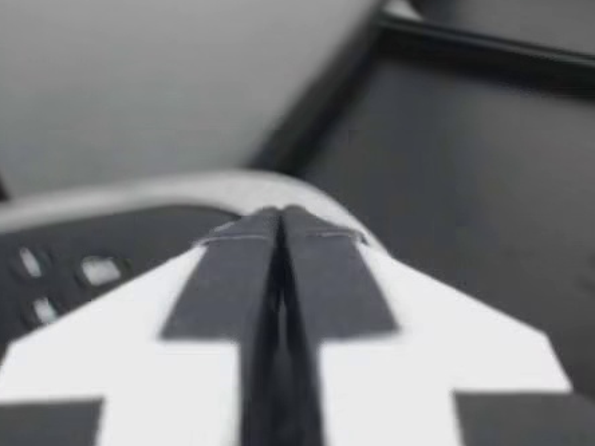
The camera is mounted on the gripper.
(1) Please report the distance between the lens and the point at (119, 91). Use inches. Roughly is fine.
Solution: 17 inches or so.
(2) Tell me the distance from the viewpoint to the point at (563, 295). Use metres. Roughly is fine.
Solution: The point at (563, 295) sits about 0.47 metres away.
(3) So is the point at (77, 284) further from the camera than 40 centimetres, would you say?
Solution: nope
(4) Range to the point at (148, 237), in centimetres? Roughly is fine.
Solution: The camera is 19 centimetres from the point at (148, 237).
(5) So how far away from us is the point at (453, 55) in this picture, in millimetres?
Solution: 610 millimetres.
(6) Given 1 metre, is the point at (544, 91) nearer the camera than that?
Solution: yep
